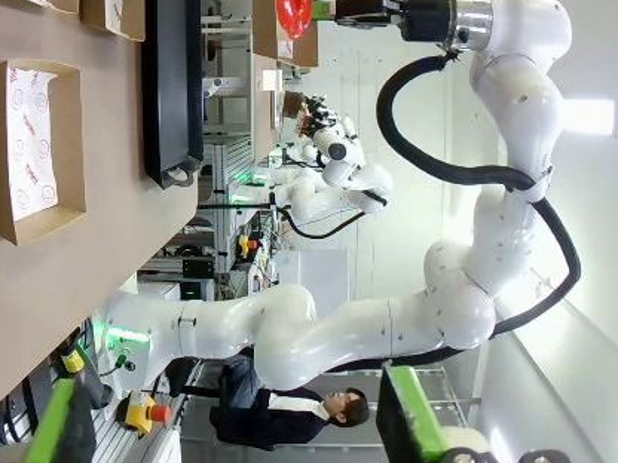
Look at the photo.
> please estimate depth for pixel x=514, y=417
About 3.648 meters from the camera.
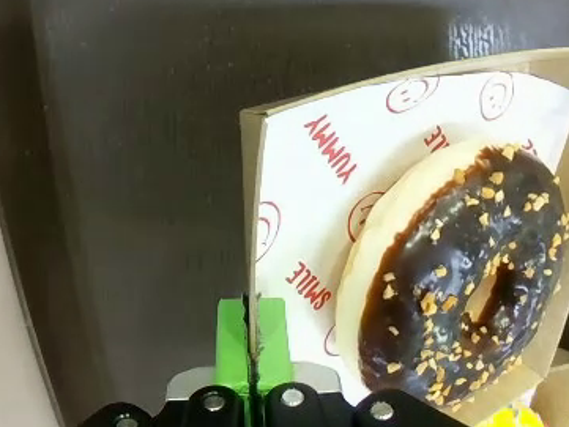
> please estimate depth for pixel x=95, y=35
About 0.203 meters from the camera.
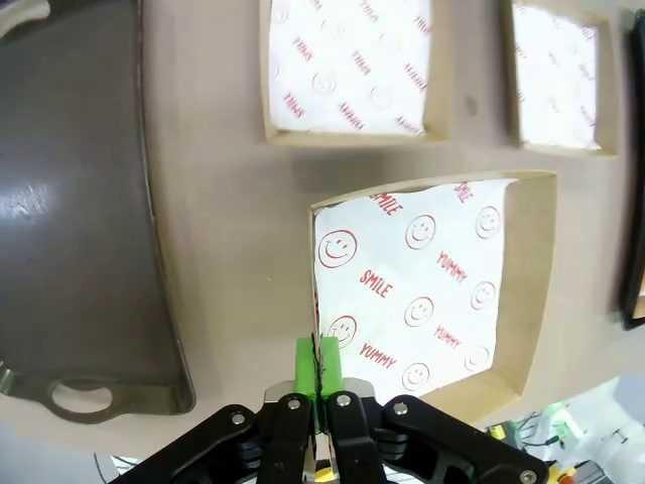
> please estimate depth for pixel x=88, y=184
About 0.252 meters from the camera.
